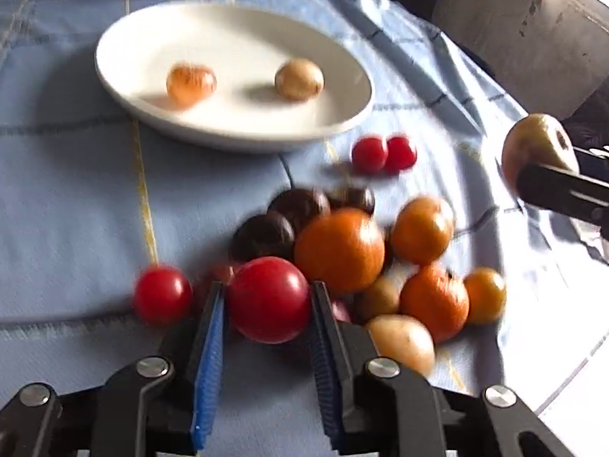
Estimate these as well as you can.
Measured across, the red tomato at (270, 291) comes to 2.5 centimetres.
Of the red tomato at (270, 291) and the white plate at (245, 44), the more remote from the camera is the white plate.
